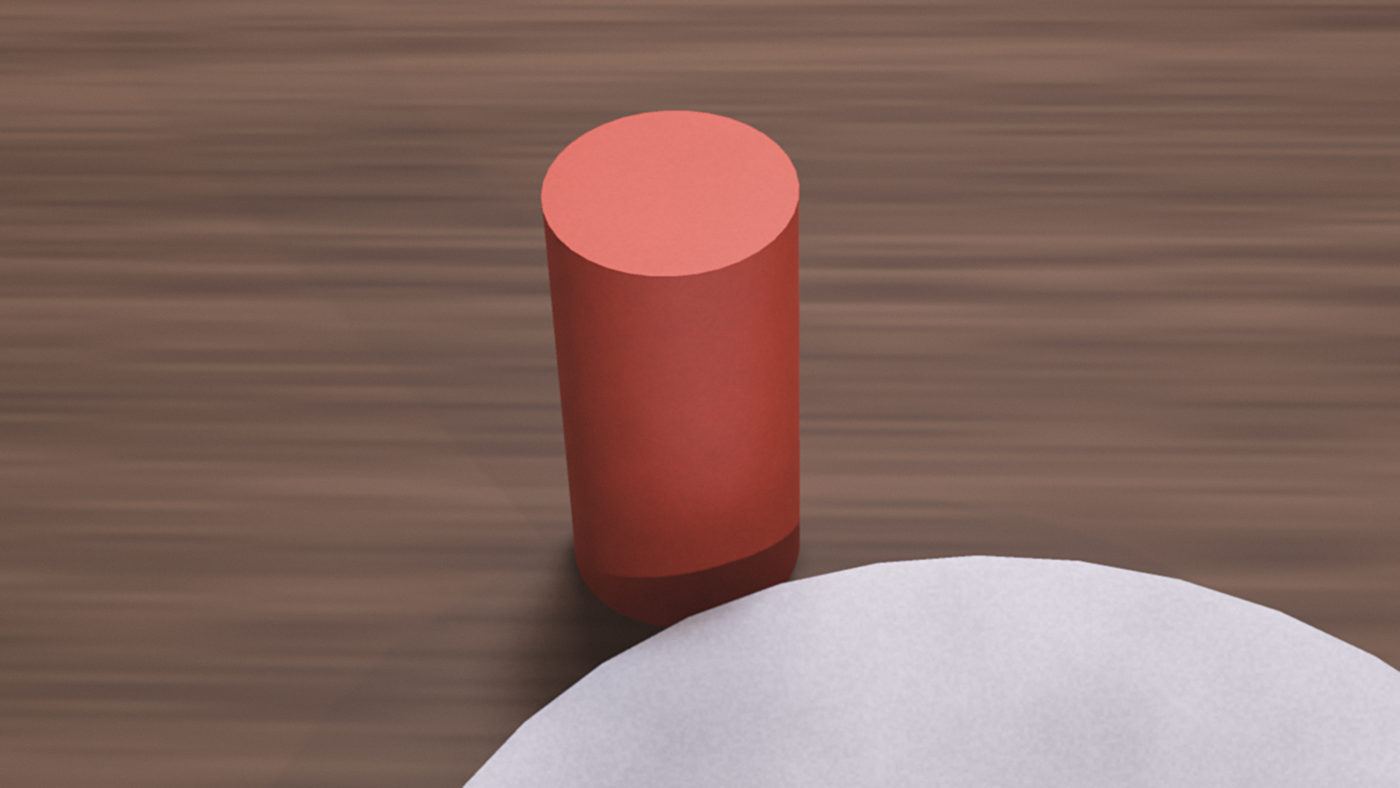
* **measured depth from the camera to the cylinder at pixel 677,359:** 317 millimetres
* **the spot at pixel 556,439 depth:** 380 millimetres
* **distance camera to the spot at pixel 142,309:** 404 millimetres
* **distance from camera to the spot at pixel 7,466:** 380 millimetres
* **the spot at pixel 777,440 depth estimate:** 337 millimetres
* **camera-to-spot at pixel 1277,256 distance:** 405 millimetres
